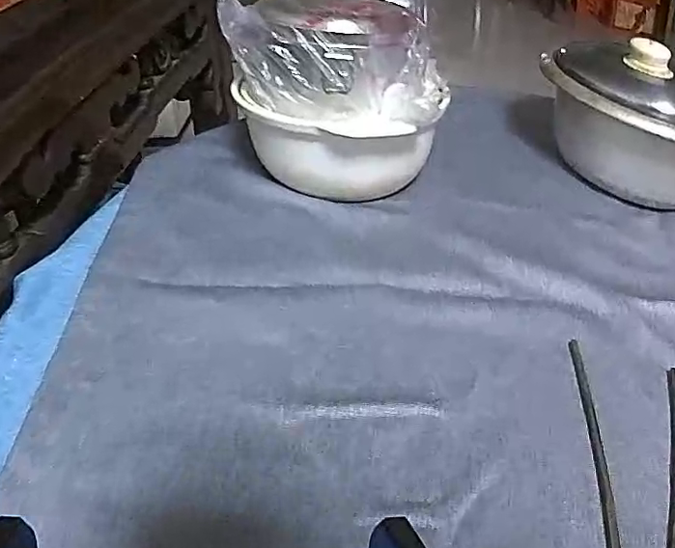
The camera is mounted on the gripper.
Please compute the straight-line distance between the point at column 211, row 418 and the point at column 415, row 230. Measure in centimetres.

Just about 23.2 cm.

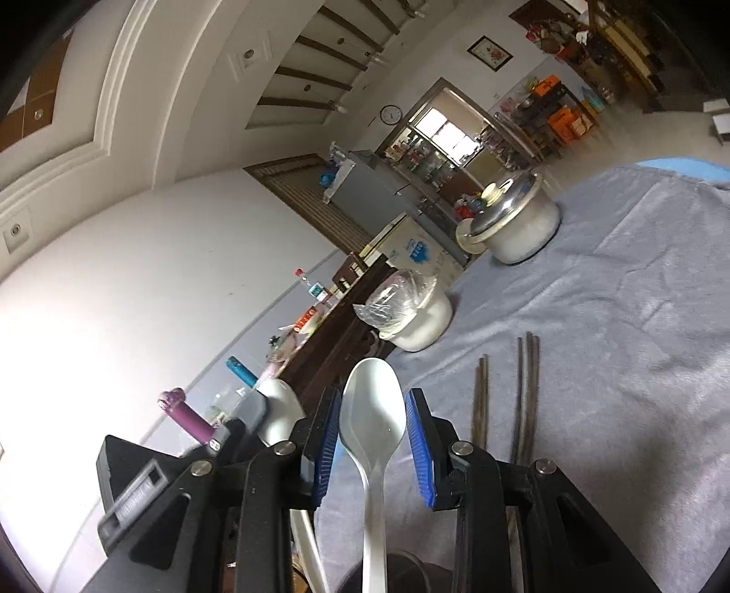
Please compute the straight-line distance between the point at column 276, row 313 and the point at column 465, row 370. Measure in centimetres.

Just about 172.9 cm.

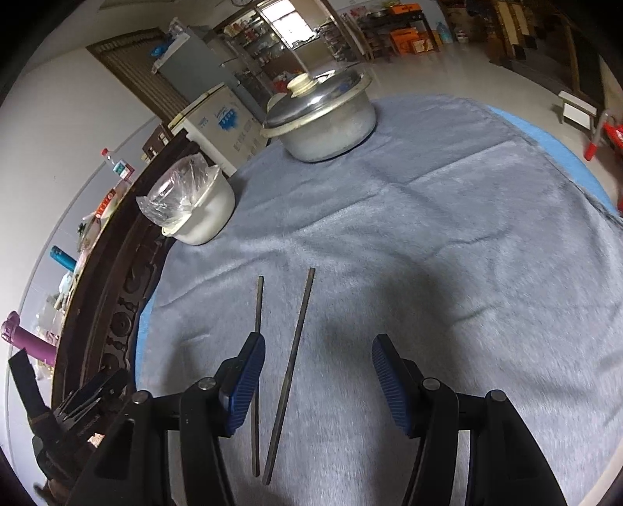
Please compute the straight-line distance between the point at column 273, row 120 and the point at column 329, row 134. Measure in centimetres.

Just about 10.1 cm.

